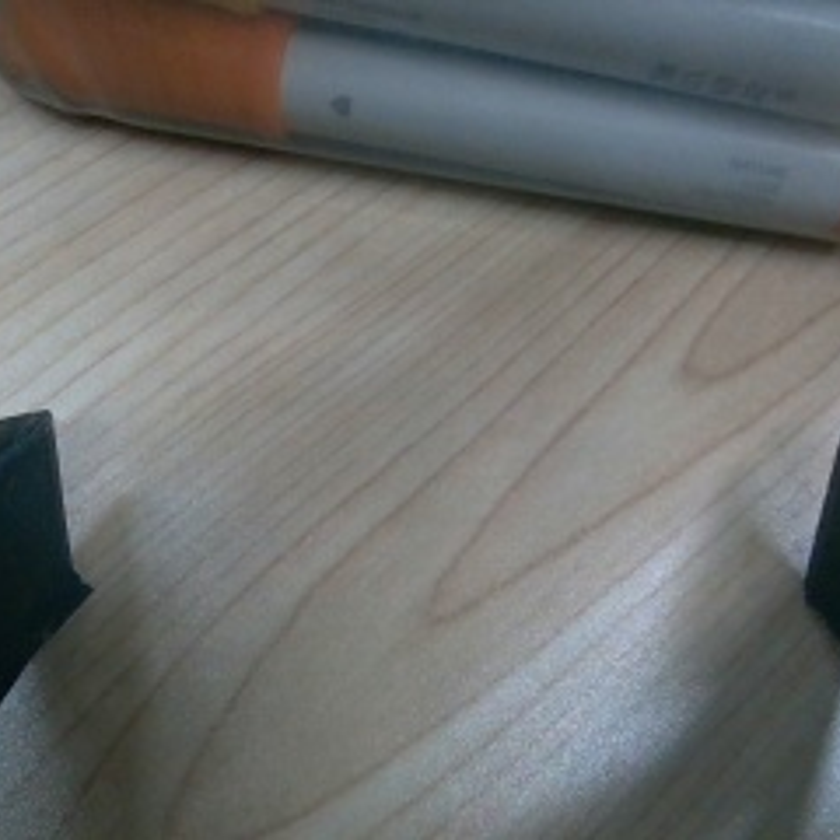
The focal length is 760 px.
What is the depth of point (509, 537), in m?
0.100
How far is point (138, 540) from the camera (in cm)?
9.9
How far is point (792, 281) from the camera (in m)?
0.118
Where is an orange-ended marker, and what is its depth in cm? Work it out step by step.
Position in the image: (267, 78)
Endpoints: (445, 165), (465, 55)
Size in the image = sqrt((465 - 445)^2 + (165 - 55)^2) = 112 px
Real size: about 1.6 cm
Distance = focal length * real size / size in the image = 760 * 1.6 / 112 = 10.9 cm
